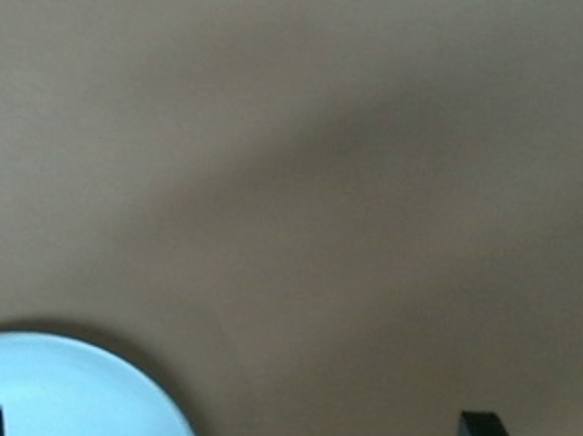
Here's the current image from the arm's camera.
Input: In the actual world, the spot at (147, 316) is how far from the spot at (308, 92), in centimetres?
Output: Around 16.0cm
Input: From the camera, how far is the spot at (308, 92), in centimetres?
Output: Around 45.0cm
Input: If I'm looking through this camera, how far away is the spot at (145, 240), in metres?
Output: Around 0.441m
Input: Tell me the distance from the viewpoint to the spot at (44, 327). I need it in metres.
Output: Around 0.436m
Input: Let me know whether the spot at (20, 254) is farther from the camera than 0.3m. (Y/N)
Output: Y
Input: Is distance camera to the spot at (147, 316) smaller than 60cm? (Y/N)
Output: Y
